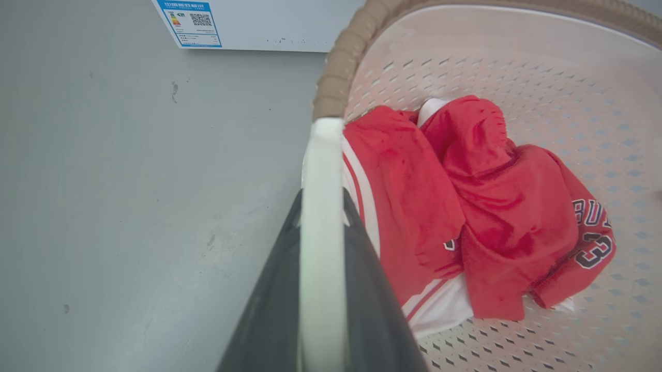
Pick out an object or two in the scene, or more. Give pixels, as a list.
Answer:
- basket (466, 57)

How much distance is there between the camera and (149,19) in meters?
0.47

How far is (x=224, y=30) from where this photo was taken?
1.351ft

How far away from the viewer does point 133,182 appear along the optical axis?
41.6 centimetres

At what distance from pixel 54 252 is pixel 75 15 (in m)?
0.44

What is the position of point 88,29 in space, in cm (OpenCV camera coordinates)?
(-46.0, -28.6, 46.0)

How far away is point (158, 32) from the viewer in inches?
18.62

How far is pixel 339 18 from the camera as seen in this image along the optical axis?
1.261 feet

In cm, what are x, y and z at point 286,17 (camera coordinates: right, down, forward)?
(-6.5, -24.7, 38.4)

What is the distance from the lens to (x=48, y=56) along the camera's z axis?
17.31 inches

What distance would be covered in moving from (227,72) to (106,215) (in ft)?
1.03

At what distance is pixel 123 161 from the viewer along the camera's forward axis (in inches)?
16.66

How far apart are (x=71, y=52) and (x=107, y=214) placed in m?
0.32

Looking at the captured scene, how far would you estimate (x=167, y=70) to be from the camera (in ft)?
1.51

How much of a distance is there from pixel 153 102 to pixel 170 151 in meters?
0.10
